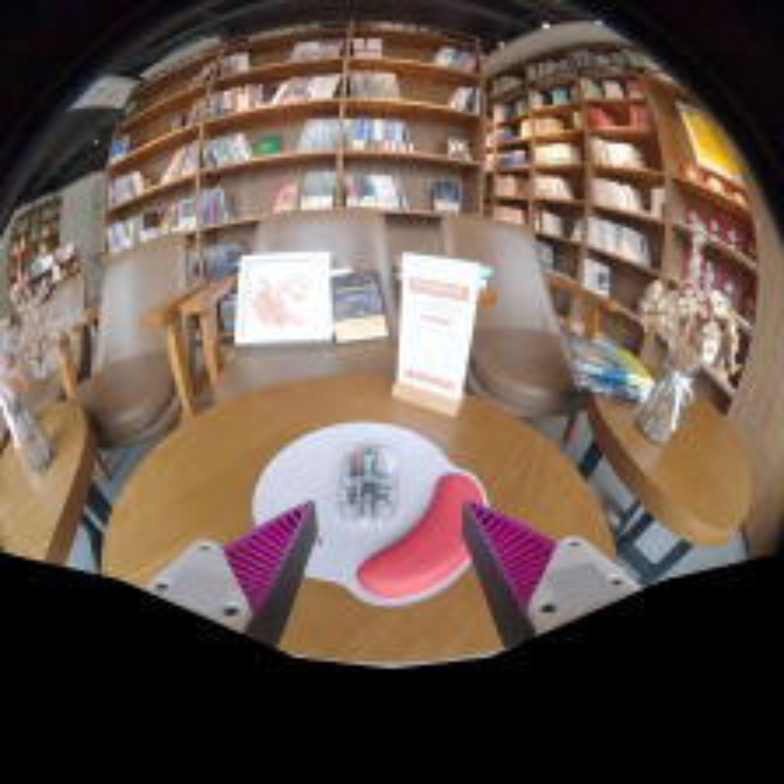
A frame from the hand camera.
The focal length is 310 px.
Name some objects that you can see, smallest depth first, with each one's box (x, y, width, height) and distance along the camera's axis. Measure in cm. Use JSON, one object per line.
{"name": "red wrist rest", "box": [357, 472, 126, 126], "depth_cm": 24.4}
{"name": "white sign", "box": [396, 252, 84, 147], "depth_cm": 38.2}
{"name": "brown leather chair", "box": [441, 214, 143, 206], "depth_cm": 83.9}
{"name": "framed floral picture", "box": [234, 252, 98, 91], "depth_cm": 85.9}
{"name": "dark book", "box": [332, 270, 56, 73], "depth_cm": 89.7}
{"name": "brown leather chair", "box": [182, 206, 214, 196], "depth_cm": 92.0}
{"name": "dark book", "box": [434, 182, 24, 32], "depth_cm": 169.3}

